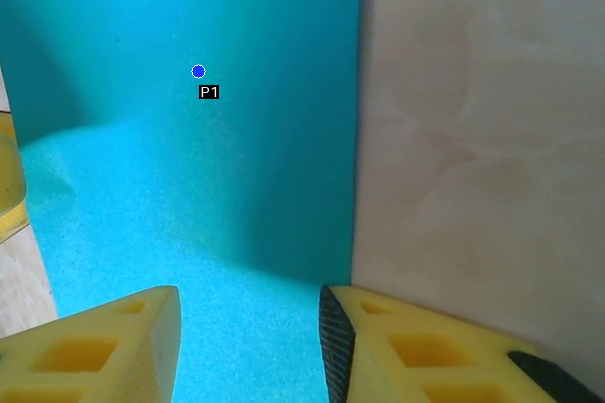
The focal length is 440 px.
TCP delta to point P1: left by 1.3 centimetres / up by 4.4 centimetres / forward by 2.7 centimetres
